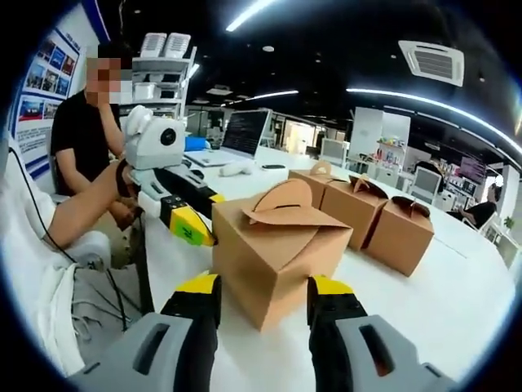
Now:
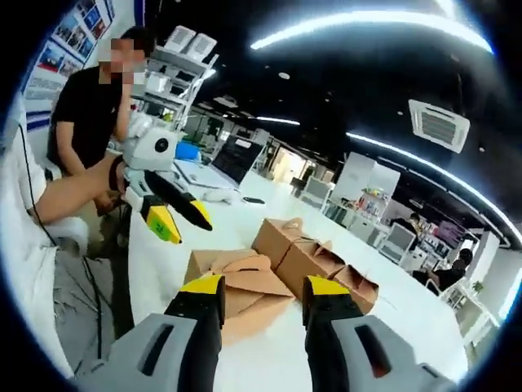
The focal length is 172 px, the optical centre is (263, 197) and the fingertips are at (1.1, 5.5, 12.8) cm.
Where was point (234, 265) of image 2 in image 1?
[265, 200]
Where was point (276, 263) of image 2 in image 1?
[316, 204]
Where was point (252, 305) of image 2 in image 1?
[308, 244]
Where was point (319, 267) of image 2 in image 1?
[363, 202]
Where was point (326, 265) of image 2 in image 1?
[370, 199]
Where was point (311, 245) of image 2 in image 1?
[346, 185]
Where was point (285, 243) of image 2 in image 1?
[319, 187]
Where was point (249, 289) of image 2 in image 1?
[300, 223]
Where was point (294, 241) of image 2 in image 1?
[328, 183]
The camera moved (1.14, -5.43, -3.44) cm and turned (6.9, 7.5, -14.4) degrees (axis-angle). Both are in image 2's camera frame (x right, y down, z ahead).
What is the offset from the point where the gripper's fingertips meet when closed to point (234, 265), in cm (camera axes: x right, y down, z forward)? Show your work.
In image 1: (265, 200)
Lens distortion: too large to triangulate
Estimated depth ≈ 16.2 cm
Right of the camera ≈ -3.0 cm
Down from the camera ≈ 7.0 cm
From the fingertips = (right, down, depth) − fingertips = (-3.0, 7.0, 16.2) − (1.1, 5.5, 12.8) = (-4.1, 1.5, 3.4) cm
If I closed now, would that point be between the fingertips? no
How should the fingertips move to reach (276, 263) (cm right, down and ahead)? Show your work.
In image 1: (316, 204)
Lens distortion: too large to triangulate
Estimated depth ≈ 34.3 cm
Right of the camera ≈ 2.6 cm
Down from the camera ≈ 14.0 cm
From the fingertips = (right, down, depth) − fingertips = (2.6, 14.0, 34.3) − (1.1, 5.5, 12.8) = (1.5, 8.5, 21.5) cm
If I closed now, would that point be between the fingertips? no
